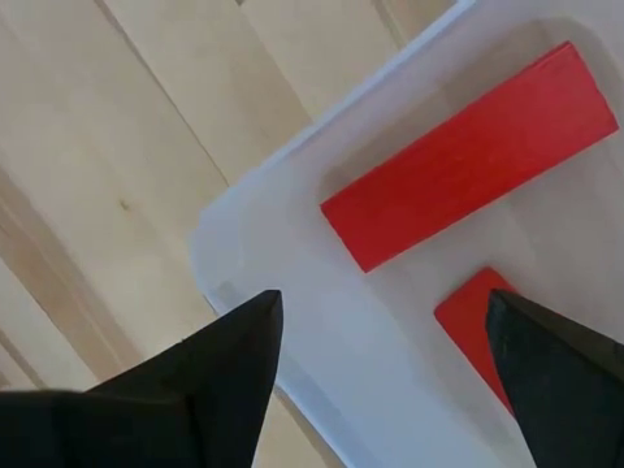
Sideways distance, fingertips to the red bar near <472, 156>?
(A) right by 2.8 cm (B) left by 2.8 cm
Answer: A
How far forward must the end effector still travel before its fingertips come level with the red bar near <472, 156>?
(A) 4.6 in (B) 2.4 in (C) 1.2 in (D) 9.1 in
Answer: C
